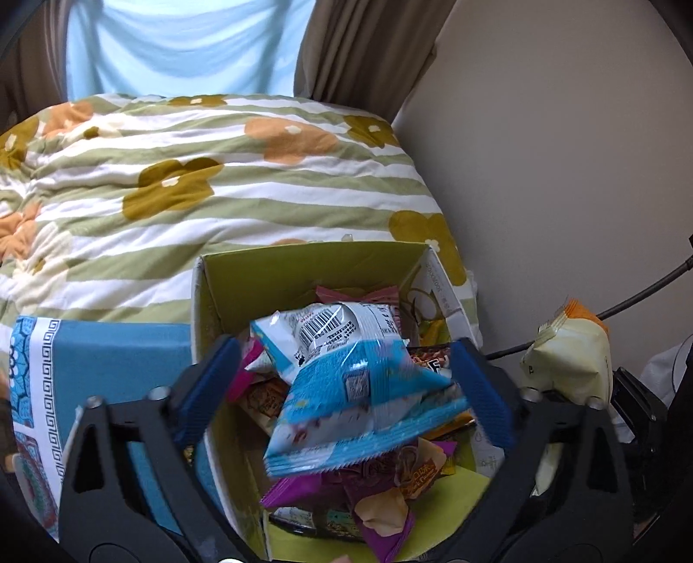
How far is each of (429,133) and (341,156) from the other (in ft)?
1.426

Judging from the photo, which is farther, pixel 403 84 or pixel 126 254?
pixel 403 84

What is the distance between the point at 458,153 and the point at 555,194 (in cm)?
42.3

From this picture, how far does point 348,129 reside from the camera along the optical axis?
38.73 inches

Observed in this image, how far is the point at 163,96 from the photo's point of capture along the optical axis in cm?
86.5

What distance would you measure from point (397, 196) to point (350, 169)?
0.598 feet

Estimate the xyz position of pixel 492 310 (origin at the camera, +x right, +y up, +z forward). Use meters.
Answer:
(0.464, -0.139, 0.745)

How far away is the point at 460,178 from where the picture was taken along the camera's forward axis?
0.864 m

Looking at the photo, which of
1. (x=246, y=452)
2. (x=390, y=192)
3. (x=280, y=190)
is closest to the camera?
(x=246, y=452)

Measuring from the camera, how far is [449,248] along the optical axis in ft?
2.622

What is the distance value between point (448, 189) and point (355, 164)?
0.363m

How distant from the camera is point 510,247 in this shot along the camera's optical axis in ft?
2.242

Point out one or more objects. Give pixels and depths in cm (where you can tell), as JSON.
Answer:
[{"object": "blue patterned cloth", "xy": [108, 359]}, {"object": "wall", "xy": [563, 152]}, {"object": "black cable", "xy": [643, 294]}, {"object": "blue-and-white packet", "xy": [359, 398]}, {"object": "green cardboard box", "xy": [303, 268], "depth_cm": 28.1}]

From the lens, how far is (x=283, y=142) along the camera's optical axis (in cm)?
78.3

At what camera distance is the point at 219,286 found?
24.7 centimetres

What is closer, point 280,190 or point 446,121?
point 280,190

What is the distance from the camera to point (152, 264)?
481 millimetres

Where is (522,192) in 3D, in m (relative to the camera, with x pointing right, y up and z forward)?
(0.511, 0.215, 0.623)
